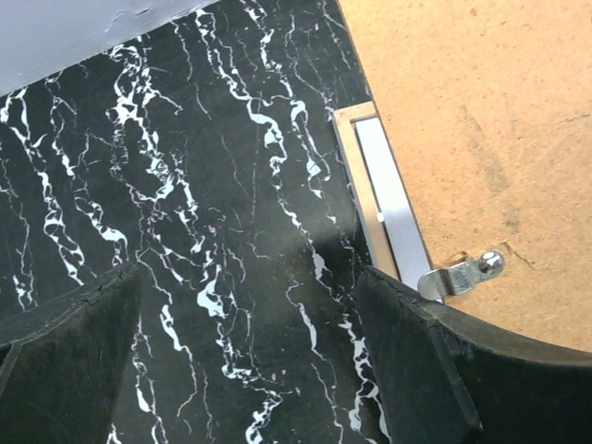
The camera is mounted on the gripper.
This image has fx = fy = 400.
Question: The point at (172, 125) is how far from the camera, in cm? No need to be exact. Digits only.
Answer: 47

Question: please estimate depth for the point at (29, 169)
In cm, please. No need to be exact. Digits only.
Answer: 46

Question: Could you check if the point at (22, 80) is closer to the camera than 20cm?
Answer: no

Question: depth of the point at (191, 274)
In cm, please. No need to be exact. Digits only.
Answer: 44

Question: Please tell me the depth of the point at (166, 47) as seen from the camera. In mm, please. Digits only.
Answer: 489

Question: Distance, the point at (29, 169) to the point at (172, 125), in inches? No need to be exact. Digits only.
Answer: 7

